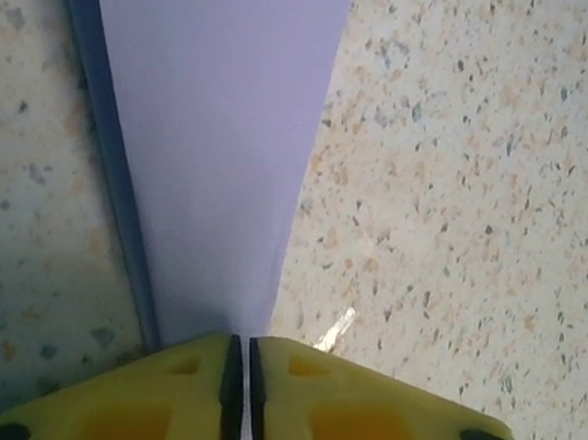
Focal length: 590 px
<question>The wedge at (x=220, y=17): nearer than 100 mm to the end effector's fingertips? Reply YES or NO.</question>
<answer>YES</answer>
